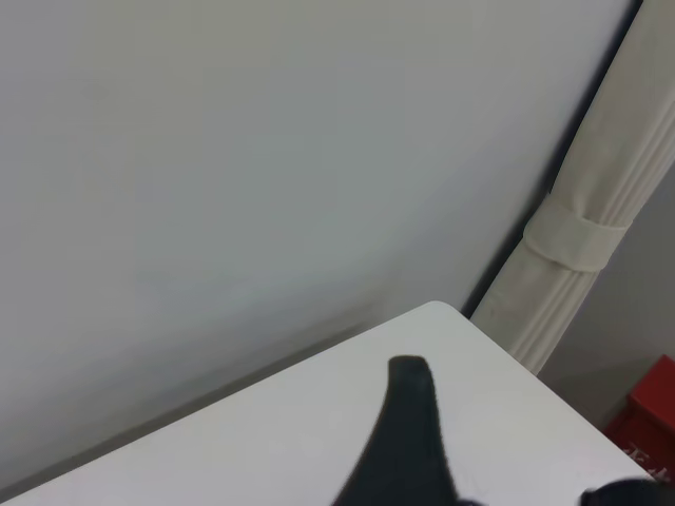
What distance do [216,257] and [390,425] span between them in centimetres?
51.2

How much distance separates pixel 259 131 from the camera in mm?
524

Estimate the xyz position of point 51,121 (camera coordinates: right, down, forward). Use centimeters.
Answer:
(-17.7, -8.4, 39.3)

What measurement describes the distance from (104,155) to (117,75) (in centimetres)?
5.9

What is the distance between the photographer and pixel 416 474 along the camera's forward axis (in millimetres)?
86

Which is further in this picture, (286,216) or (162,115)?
(286,216)

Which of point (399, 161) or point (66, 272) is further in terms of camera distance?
point (399, 161)

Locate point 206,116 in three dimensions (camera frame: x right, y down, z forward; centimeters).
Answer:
(-10.1, -10.6, 47.4)

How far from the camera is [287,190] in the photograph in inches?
23.66

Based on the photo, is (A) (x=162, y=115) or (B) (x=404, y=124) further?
(B) (x=404, y=124)

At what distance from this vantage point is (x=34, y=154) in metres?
0.40

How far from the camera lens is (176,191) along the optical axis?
1.653 feet

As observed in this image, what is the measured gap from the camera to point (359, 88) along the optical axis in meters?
0.58

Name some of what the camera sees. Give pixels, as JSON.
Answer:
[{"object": "tied curtain", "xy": [591, 232]}]

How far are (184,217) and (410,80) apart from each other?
0.26 meters

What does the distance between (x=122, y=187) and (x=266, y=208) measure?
6.26 inches

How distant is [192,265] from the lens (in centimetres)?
57.6

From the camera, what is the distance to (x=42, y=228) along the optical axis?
0.44m
